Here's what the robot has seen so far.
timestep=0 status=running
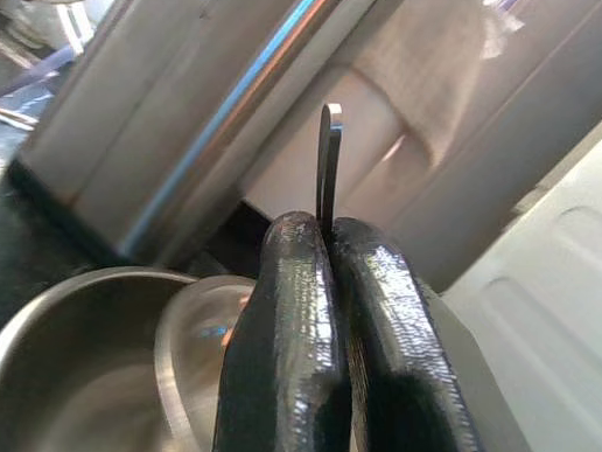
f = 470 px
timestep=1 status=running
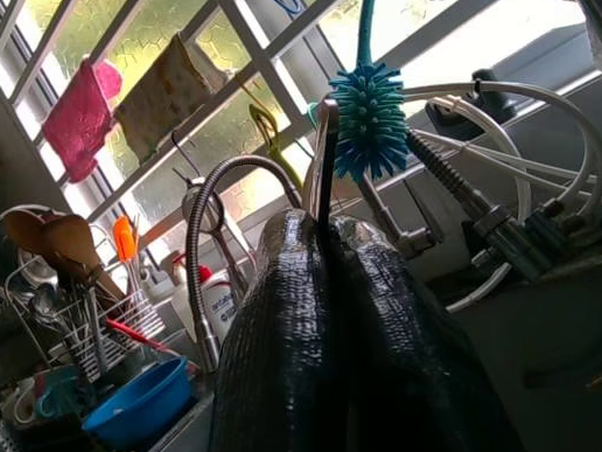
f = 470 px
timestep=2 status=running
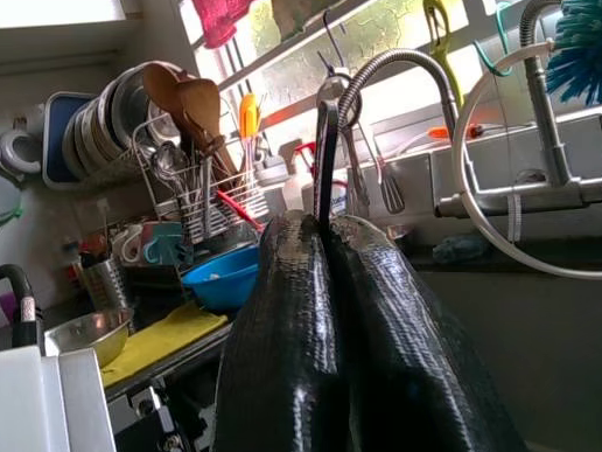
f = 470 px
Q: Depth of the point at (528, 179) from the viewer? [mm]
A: 520 millimeters
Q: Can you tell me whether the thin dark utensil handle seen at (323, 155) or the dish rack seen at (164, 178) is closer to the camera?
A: the thin dark utensil handle
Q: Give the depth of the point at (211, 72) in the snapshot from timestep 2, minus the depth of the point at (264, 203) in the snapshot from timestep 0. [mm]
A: 562 millimeters
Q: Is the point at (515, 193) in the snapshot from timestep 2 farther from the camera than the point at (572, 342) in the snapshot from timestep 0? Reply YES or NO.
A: YES
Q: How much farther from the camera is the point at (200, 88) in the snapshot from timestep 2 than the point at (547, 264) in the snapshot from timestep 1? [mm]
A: 409 millimeters
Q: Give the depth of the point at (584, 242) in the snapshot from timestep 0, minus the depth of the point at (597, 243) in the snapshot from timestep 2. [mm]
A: -82 millimeters
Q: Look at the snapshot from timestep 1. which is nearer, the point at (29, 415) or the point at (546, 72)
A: the point at (546, 72)
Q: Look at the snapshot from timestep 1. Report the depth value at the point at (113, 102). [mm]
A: 823 millimeters
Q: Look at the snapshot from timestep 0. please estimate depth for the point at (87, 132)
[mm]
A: 237 millimeters
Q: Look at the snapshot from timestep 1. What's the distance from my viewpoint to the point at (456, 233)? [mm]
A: 523 millimeters
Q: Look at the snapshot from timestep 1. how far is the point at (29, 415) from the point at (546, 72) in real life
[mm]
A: 954 millimeters
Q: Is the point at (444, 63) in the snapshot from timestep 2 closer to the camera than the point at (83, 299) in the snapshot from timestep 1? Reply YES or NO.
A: YES
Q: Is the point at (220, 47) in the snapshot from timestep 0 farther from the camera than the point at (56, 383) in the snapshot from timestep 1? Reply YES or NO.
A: NO
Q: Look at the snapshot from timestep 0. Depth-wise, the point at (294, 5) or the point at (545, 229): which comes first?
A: the point at (294, 5)
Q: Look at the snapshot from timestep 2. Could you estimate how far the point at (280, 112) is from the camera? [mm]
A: 837 millimeters
